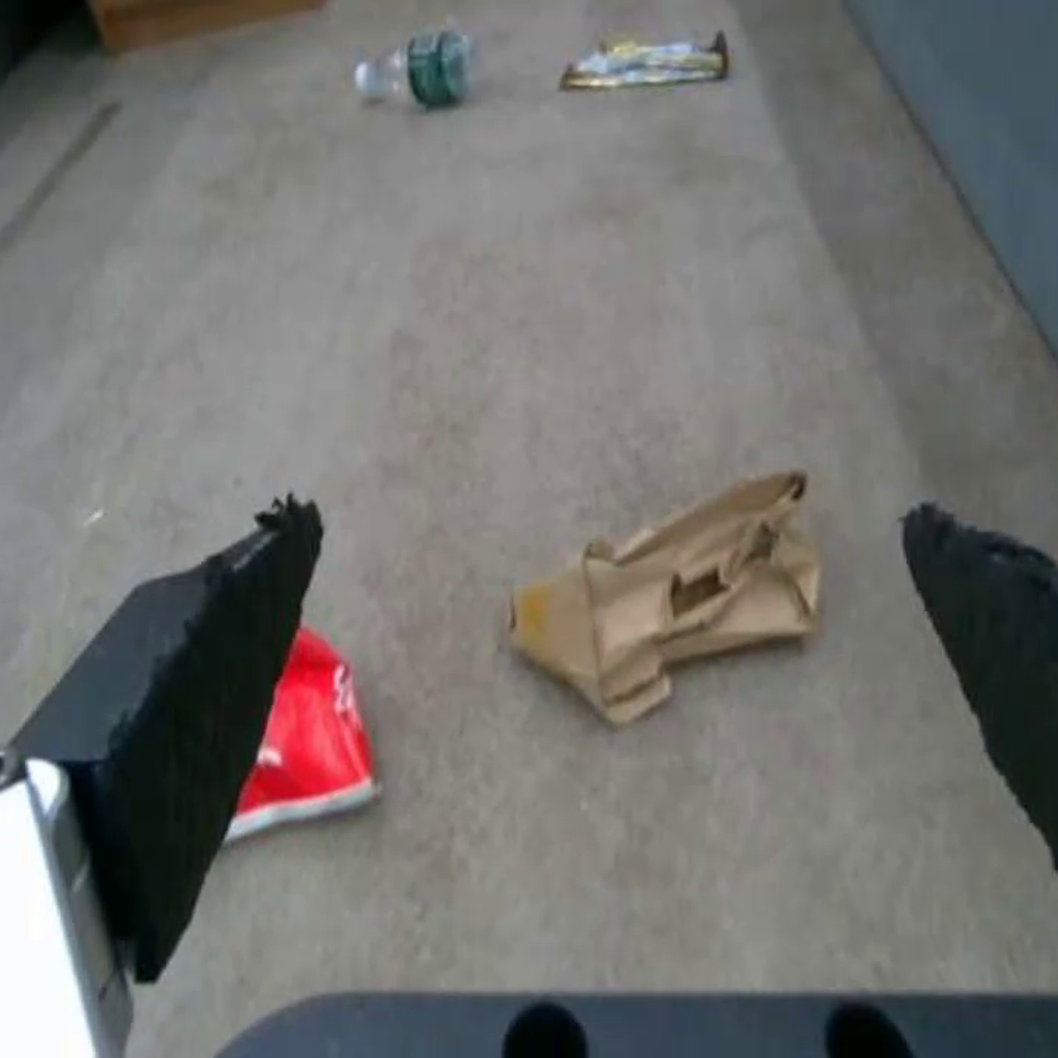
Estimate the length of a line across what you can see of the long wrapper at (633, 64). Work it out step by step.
Real size ≈ 19.9 cm
Edges: (565, 71), (727, 56)
Apparent size = √((727 - 565)² + (71 - 56)²) = 163 px
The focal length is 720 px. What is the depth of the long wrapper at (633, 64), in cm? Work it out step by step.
Depth = focal length × real size / apparent size = 720 × 19.9 / 163 = 87.9 cm
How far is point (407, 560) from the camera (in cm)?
49.0
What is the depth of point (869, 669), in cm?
39.3
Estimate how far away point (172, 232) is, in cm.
83.5
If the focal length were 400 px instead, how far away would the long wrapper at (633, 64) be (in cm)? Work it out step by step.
Depth = focal length × real size / apparent size = 400 × 19.9 / 163 = 48.8 cm
